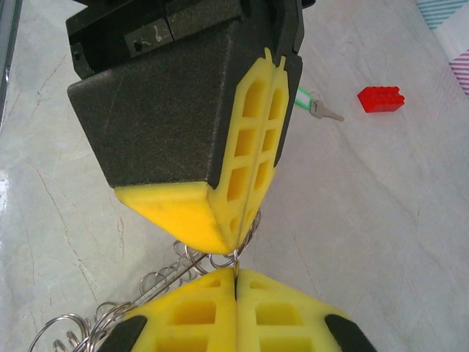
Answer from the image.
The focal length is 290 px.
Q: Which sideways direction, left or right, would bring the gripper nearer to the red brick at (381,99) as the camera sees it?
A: Right.
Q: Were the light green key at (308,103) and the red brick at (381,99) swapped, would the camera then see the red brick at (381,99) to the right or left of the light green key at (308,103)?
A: Left.
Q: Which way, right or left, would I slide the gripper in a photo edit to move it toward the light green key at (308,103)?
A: Right.
